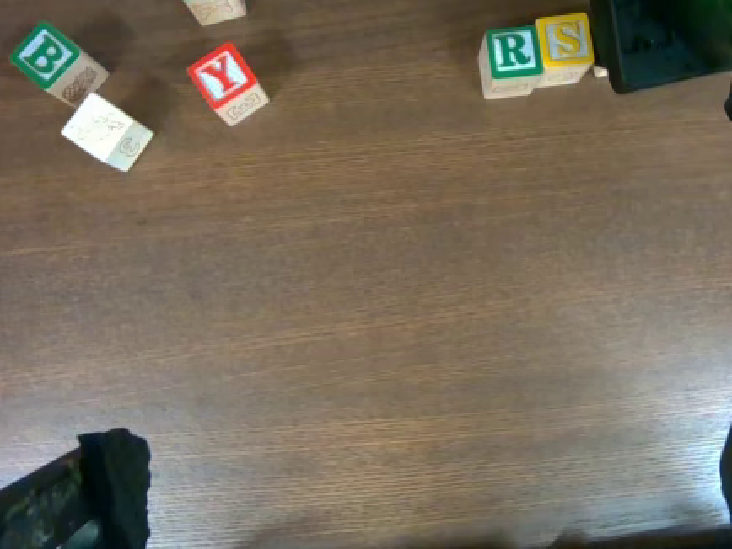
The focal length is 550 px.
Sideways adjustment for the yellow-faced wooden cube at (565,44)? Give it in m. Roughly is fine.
About 0.08 m to the right.

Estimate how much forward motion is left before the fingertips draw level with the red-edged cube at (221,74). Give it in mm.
252 mm from the fingertips.

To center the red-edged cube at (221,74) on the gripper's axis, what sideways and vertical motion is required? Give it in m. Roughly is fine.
Go 0.11 m to the left and 0.03 m up.

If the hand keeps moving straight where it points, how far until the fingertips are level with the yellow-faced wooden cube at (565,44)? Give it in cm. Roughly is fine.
27 cm or so.

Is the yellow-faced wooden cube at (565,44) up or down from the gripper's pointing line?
The gripper should go up.

